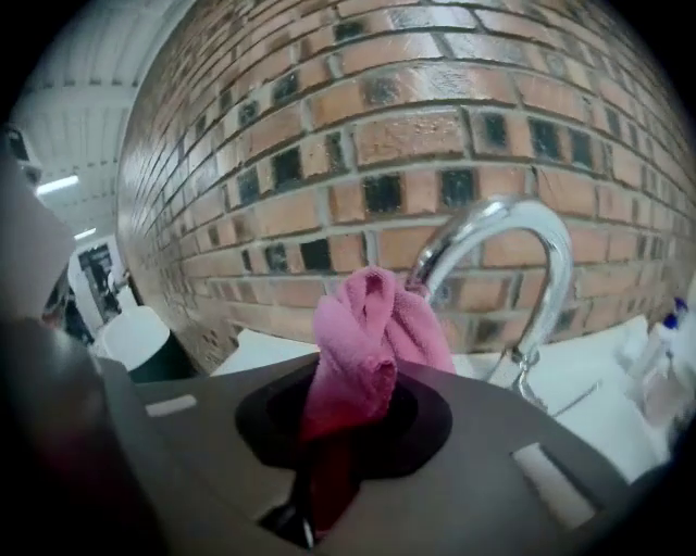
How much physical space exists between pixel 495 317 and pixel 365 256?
19.0 cm

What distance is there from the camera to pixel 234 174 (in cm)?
20.5

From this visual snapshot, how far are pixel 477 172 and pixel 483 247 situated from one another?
3.07 inches

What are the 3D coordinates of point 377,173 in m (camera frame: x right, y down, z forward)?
(0.030, -0.106, 0.154)

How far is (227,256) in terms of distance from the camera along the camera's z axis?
27.8cm

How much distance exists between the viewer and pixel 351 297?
0.345ft

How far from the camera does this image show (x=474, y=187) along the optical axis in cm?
12.9

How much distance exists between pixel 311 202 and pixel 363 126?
0.104 meters

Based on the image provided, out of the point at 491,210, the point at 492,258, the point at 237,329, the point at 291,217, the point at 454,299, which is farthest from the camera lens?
the point at 237,329

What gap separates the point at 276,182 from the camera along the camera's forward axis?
0.627ft

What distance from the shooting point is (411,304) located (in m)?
0.100

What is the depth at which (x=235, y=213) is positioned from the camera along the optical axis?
0.232 m

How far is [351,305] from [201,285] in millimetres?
485

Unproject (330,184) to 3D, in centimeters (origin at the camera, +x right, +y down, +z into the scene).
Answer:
(-2.1, -10.4, 17.3)

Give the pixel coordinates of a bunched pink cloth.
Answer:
[364,338]

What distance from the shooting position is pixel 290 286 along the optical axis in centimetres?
25.0

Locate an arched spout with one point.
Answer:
(522,218)

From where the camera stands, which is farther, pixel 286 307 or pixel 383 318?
pixel 286 307

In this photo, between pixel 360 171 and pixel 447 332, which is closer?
pixel 360 171
